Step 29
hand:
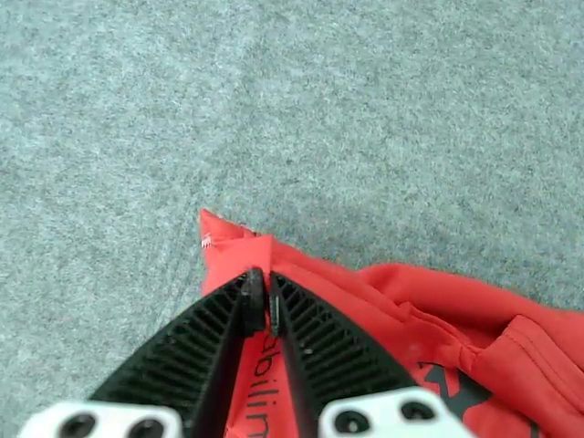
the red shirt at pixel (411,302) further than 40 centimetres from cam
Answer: no
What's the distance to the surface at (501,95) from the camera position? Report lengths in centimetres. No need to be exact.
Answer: approx. 30 centimetres
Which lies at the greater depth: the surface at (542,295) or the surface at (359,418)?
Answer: the surface at (542,295)
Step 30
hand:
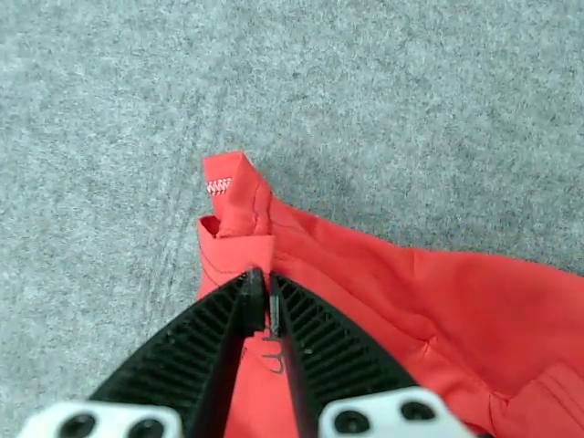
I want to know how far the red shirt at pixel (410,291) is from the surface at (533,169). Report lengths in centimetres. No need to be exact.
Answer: approx. 11 centimetres
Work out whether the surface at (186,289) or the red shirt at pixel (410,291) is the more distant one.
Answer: the surface at (186,289)
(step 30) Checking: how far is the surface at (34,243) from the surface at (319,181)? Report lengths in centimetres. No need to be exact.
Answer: approx. 17 centimetres
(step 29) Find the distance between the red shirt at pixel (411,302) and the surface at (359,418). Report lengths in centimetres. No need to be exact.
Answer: approx. 13 centimetres
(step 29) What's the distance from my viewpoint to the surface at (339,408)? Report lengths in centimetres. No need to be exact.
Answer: approx. 7 centimetres
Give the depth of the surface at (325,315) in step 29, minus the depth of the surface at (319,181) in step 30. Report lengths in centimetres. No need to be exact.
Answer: -13 centimetres
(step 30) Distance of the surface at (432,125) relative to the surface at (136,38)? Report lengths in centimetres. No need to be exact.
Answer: approx. 18 centimetres
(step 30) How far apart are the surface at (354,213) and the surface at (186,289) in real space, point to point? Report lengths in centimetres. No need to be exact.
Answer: approx. 11 centimetres
